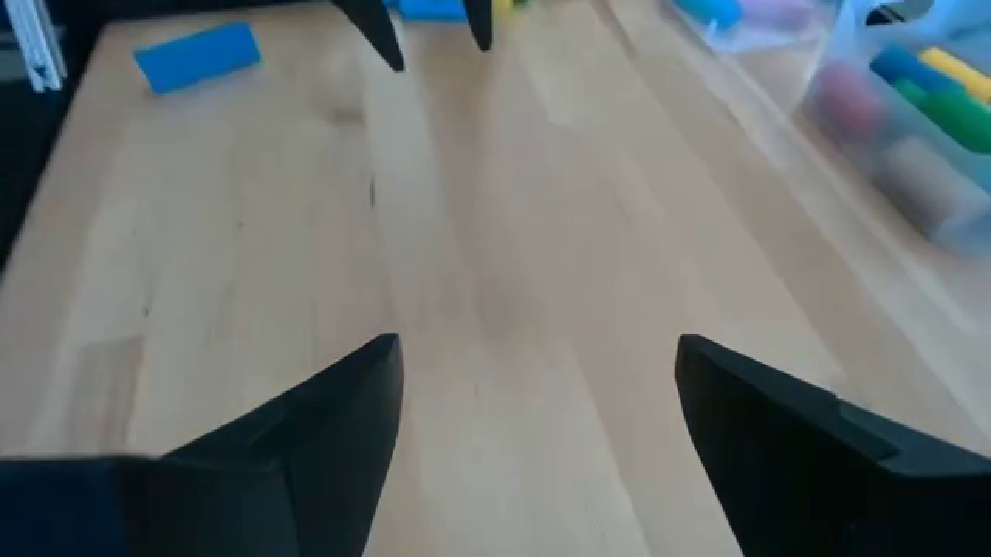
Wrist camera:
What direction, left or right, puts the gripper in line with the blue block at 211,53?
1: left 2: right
1
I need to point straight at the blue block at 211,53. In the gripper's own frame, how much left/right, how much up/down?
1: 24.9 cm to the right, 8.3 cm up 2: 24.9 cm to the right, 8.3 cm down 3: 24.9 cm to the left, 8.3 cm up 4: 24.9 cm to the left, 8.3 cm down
3
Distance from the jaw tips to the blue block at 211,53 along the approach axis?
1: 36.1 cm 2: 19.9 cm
1
